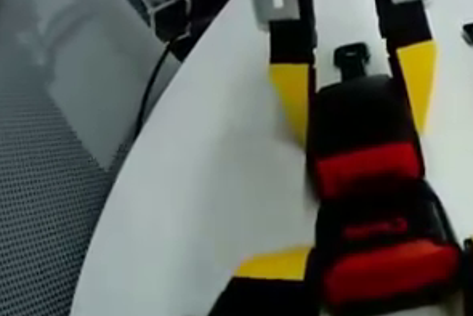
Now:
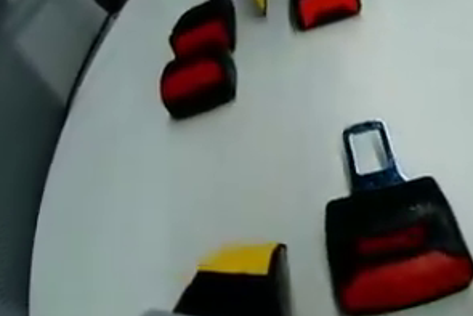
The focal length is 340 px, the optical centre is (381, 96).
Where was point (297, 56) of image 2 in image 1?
out of view
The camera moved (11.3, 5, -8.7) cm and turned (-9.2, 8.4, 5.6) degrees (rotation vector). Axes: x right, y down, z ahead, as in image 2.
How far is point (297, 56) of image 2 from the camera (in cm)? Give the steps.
In image 1: out of view, so can't triangulate
Depth by eye ≈ 22.9 cm
